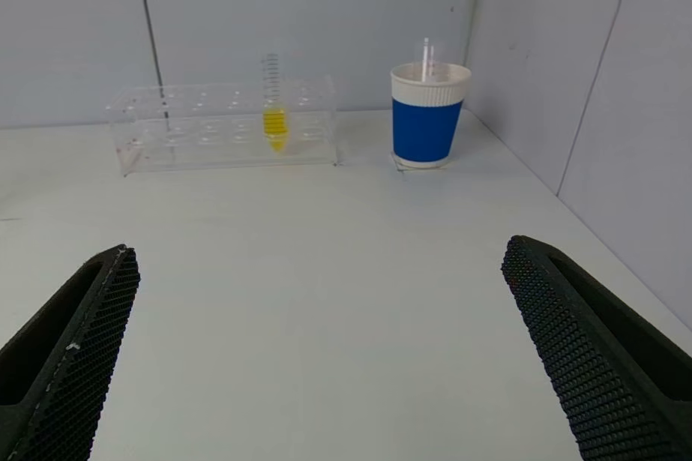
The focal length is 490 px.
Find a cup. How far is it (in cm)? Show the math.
Location: (427, 100)
Endpoints: (393, 115), (458, 115)
Apparent span = 458 - 393 = 65 px
Actual span ≈ 6.2 cm
Depth = focal length · actual span / apparent span = 490 · 6.2 / 65 = 46.7 cm
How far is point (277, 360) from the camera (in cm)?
30.3
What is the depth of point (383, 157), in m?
0.541
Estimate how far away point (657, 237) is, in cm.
33.6
